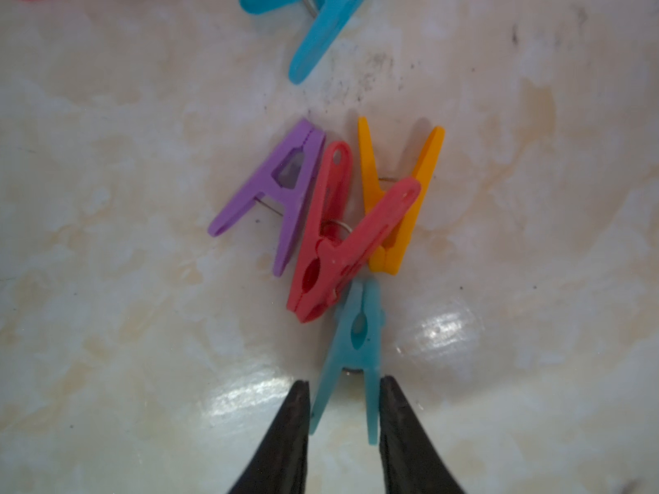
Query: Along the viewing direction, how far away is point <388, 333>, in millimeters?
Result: 108
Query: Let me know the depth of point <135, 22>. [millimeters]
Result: 102
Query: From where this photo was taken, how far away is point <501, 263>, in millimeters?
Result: 102
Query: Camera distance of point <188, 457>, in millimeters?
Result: 120
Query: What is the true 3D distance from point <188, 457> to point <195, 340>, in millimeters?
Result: 48
